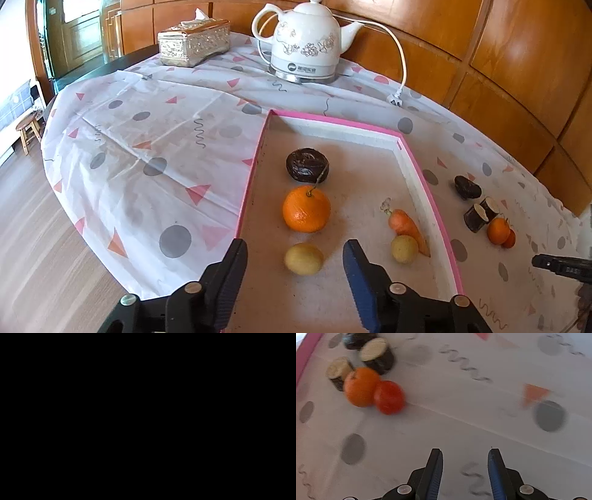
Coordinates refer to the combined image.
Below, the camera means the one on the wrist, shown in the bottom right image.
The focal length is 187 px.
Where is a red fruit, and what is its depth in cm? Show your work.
Position in the image: (389, 397)
Opposite edges: (385, 414), (395, 382)
Span in pixels = √((395 − 385)² + (414 − 382)²) = 34 px
Physical span ≈ 3.0 cm
Depth = focal length × physical span / span in pixels = 187 × 3.0 / 34 = 16.5 cm
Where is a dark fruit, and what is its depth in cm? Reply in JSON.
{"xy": [359, 337], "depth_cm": 18.8}
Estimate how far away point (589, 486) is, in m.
0.122
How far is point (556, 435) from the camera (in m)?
0.146
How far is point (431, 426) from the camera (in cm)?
16.1
